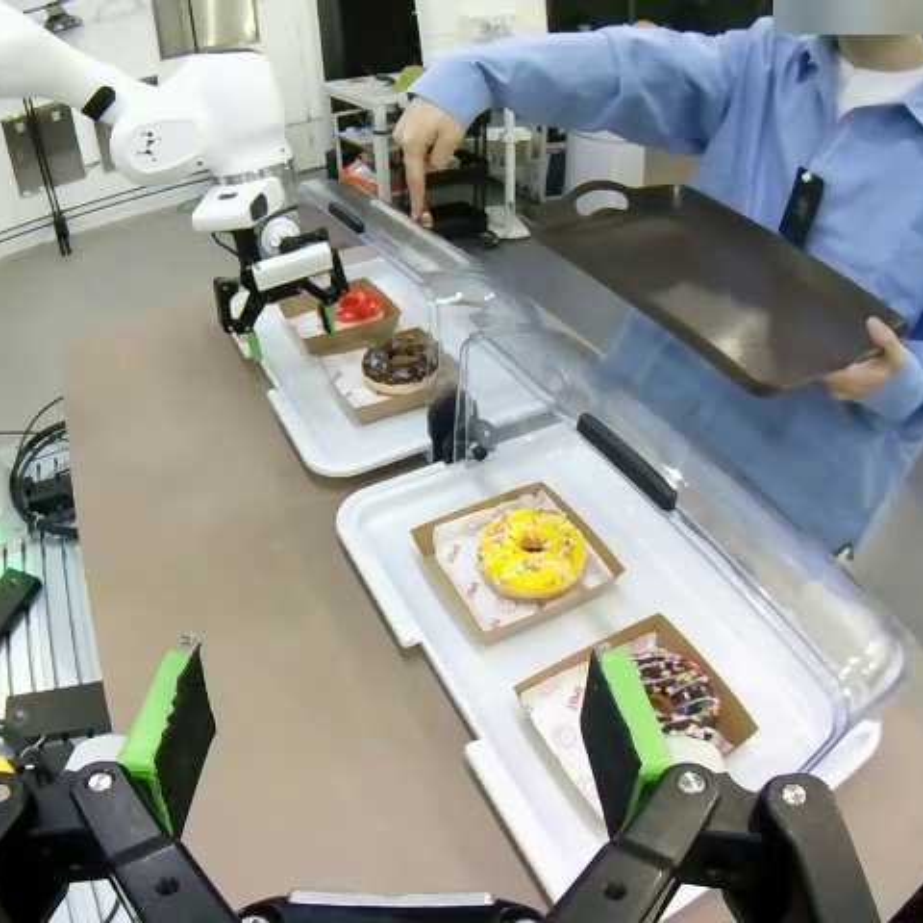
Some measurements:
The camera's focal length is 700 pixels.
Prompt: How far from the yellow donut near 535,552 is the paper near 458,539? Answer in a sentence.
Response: The distance is about 7.6 cm.

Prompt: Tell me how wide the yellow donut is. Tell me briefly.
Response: roughly 9.2 cm

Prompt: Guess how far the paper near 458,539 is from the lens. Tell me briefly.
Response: 63.0 cm.

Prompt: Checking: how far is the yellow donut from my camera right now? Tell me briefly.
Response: Close to 58.6 cm.

